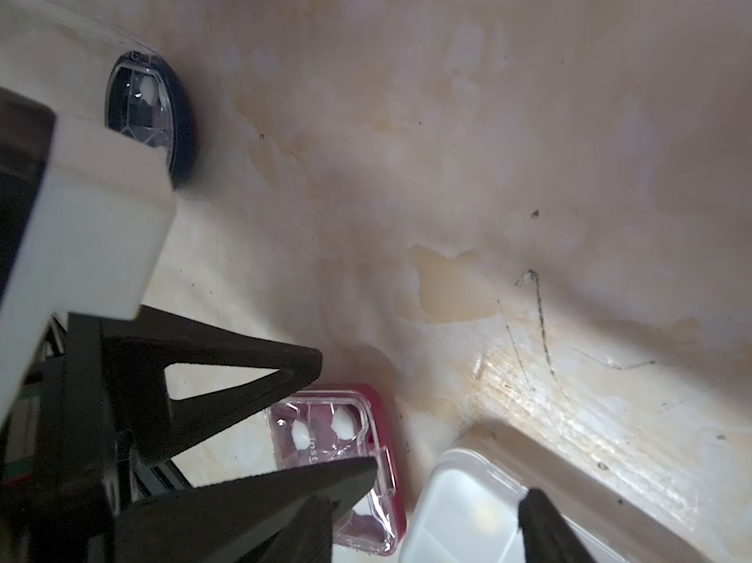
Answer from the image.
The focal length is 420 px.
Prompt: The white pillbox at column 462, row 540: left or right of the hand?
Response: Right

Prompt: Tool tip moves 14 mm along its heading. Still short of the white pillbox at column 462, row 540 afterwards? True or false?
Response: True

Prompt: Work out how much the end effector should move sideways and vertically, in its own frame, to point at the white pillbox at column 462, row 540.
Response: Right 12 mm, then down 58 mm

